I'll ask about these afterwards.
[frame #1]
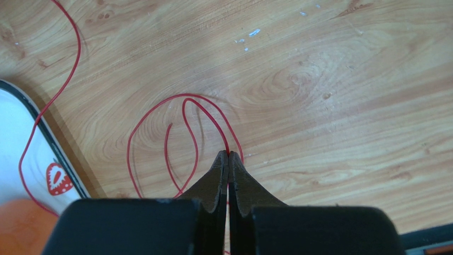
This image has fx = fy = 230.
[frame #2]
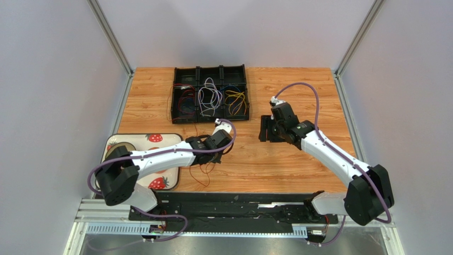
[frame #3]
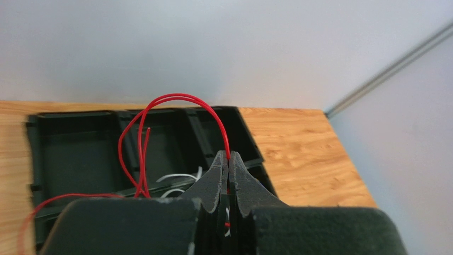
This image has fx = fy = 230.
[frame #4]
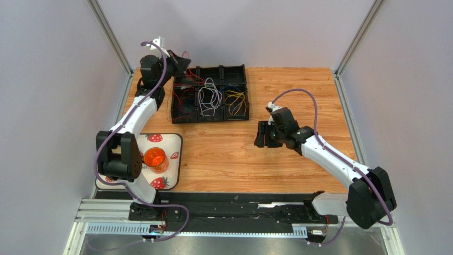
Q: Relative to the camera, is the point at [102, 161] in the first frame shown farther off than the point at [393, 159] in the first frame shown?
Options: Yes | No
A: Yes
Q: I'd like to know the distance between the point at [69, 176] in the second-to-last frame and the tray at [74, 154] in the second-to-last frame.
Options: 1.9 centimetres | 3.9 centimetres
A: 3.9 centimetres
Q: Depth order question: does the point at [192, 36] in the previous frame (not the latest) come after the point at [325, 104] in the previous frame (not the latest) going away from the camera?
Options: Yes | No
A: No
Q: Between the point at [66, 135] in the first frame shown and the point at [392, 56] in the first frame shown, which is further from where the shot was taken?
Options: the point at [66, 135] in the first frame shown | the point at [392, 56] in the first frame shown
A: the point at [66, 135] in the first frame shown
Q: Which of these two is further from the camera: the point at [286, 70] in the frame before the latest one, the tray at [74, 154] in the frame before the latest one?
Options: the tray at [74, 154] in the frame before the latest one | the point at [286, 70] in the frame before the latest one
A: the point at [286, 70] in the frame before the latest one
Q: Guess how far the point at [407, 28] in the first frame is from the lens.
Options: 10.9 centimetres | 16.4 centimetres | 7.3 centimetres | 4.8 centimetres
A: 16.4 centimetres
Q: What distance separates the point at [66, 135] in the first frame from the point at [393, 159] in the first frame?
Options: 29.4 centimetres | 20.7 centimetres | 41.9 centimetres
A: 29.4 centimetres
